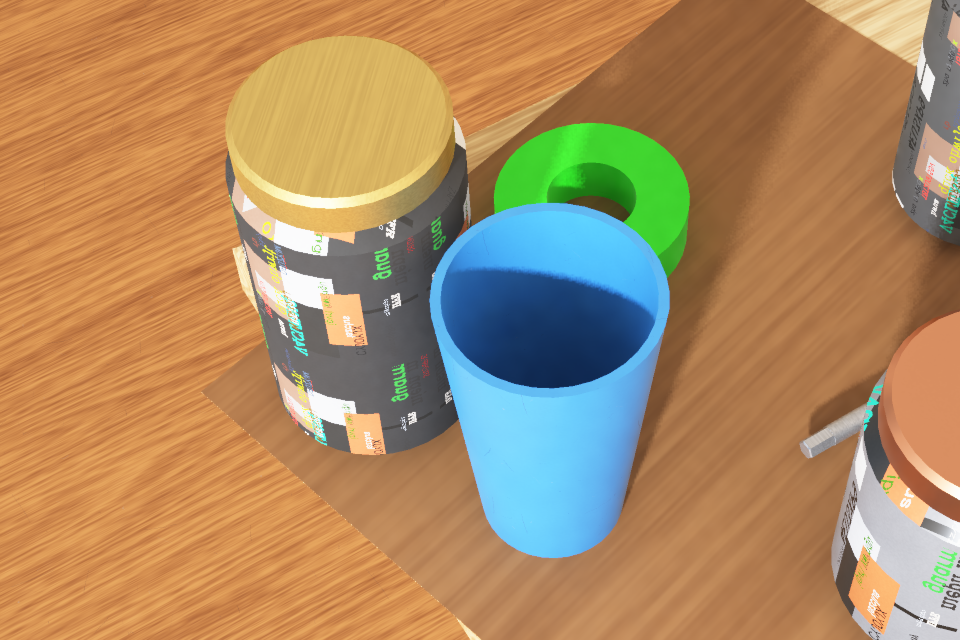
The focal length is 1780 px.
> Farther one, the point at <180, 535> or the point at <431, 355>?
The point at <180, 535>
> Can you see whether the point at <227, 83> or the cup @ <550, 331> is farther from the camera?
The point at <227, 83>
> How far is the jar @ <350, 234> from me, looking through this camera? No need to be exact.
50 cm
> Estimate how far from the lens the point at <956, 555> is. No need to be exact.
48 cm
> Of the point at <287, 247> and the point at <642, 143>, which lies nearer to the camera?
The point at <287, 247>
> Measure the cup @ <550, 331> to the point at <227, 83>, straight line. No need to be exact.
133 cm
> How far is the point at <161, 270> from where the picture was taken? No need to be exact.
170 cm
